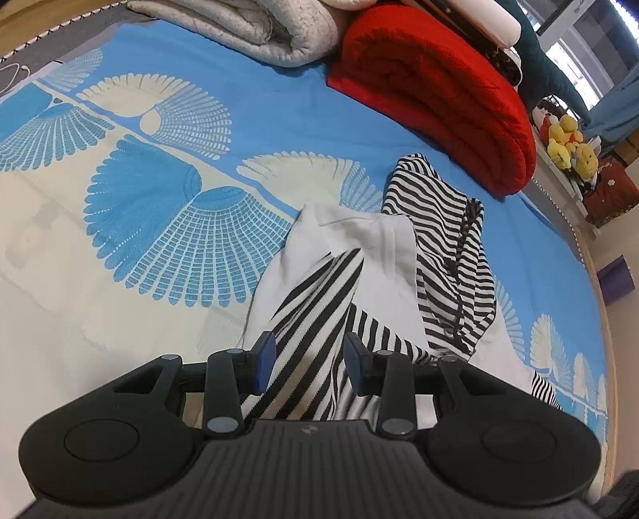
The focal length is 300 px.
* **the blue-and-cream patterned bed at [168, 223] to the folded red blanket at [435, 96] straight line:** 564 millimeters.
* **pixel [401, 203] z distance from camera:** 421 millimeters.
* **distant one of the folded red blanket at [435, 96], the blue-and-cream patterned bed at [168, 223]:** The folded red blanket.
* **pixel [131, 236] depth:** 244 millimeters.
